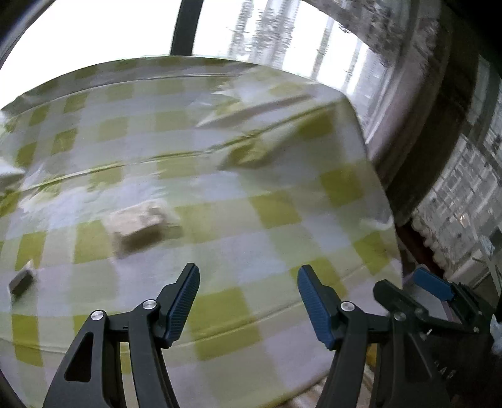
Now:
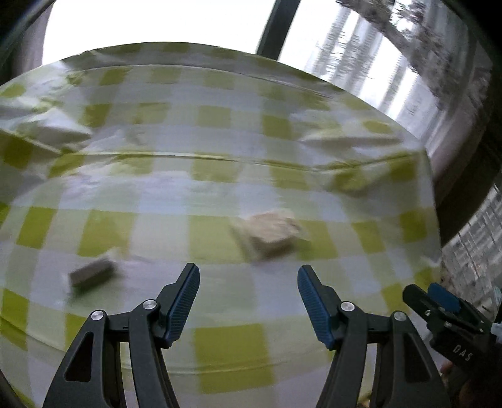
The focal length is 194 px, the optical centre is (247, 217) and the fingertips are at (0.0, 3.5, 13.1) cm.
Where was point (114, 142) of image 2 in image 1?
[38, 176]
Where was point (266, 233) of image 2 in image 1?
[127, 226]
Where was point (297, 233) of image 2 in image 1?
[161, 221]
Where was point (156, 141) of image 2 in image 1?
[66, 166]
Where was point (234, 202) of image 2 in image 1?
[114, 204]
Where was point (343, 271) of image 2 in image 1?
[225, 253]
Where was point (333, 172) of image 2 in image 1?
[228, 148]
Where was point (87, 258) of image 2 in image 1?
[17, 271]
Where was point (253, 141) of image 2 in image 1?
[146, 141]
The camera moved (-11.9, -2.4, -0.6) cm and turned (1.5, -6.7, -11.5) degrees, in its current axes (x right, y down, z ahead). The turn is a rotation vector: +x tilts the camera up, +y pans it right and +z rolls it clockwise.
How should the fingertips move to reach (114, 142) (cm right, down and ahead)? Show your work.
In image 1: (38, 176)
Lens distortion: too large to triangulate
Estimated depth ≈ 22.3 cm
Right of the camera ≈ -19.9 cm
Down from the camera ≈ -11.1 cm
From the fingertips = (right, down, depth) - fingertips = (-19.9, -11.1, 22.3) - (0.0, 3.5, 13.1) = (-19.9, -14.6, 9.2) cm
Is that point where the fingertips would close? no
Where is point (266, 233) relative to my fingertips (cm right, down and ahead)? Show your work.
In image 1: (127, 226)
Lens distortion: too large to triangulate
Estimated depth ≈ 18.4 cm
Right of the camera = (x - centre x) * depth / focal length = (266 - 247) * 18.4 / 194 = 1.8 cm
Down from the camera = (y - centre y) * depth / focal length = (233 - 217) * 18.4 / 194 = 1.5 cm
From the fingertips = (right, down, depth) - fingertips = (1.8, 1.5, 18.4) - (0.0, 3.5, 13.1) = (1.8, -2.0, 5.3) cm
Is that point where the fingertips would close? no
